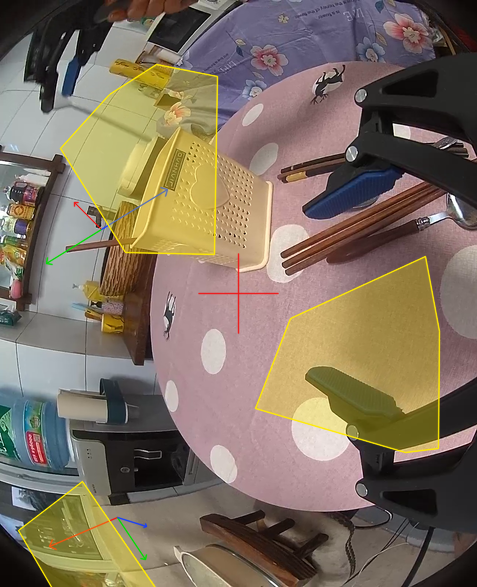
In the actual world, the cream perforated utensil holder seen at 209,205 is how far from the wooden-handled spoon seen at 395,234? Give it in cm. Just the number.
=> 18.2
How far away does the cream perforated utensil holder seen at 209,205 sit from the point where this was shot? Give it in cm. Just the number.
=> 22.0
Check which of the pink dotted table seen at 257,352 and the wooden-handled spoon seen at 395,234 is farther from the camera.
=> pink dotted table
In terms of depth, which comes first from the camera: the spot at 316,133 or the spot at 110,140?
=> spot at 316,133
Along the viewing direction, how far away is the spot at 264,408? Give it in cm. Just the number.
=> 23.7
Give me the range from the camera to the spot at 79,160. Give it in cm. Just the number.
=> 74.8
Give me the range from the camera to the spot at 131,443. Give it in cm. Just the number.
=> 50.8
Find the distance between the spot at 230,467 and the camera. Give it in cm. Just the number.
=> 25.7
